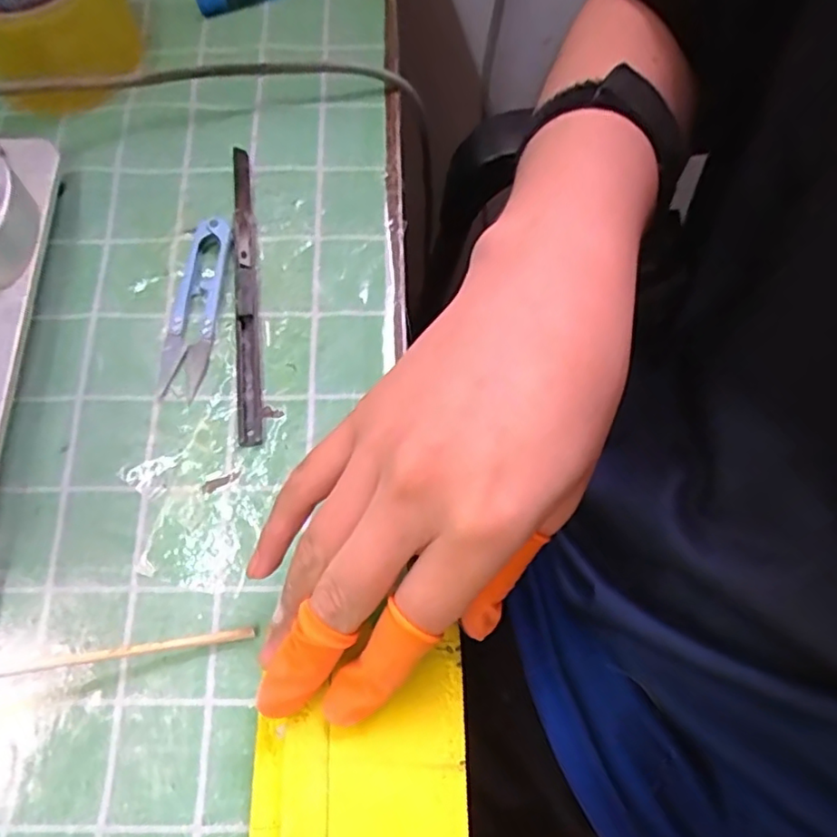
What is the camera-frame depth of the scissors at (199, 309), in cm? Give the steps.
Edge pixels: (222, 218), (187, 399)
Real size across the view: about 9.5 cm
Size in the image = sqrt((222 - 187)^2 + (399 - 218)^2) = 184 px
Focal length: about 610 px
Distance from the camera = focal length * real size / size in the image = 610 * 9.5 / 184 = 31.5 cm
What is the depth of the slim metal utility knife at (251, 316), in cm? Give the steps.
Edge pixels: (245, 151), (255, 447)
Real size across the view: about 15.4 cm
Size in the image = sqrt((255 - 245)^2 + (447 - 151)^2) = 296 px
Distance from the camera = focal length * real size / size in the image = 610 * 15.4 / 296 = 31.7 cm
